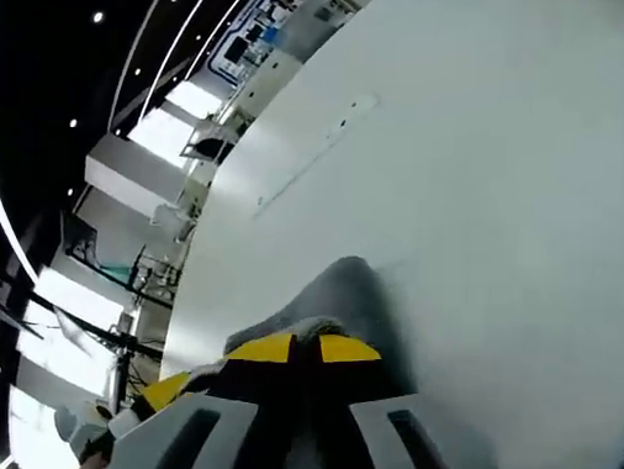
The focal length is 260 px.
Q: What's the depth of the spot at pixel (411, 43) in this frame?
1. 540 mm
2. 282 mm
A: 2. 282 mm
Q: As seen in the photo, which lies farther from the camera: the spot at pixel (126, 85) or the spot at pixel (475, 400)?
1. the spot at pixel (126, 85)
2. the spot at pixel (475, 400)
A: 1. the spot at pixel (126, 85)
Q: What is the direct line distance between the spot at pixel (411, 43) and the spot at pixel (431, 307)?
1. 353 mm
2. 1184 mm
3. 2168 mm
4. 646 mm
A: 1. 353 mm
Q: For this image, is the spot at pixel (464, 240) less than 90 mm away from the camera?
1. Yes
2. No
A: 2. No
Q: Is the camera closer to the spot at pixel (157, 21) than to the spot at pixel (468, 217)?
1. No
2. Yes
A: 1. No
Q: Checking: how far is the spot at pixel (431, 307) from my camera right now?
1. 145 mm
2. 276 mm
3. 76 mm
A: 1. 145 mm
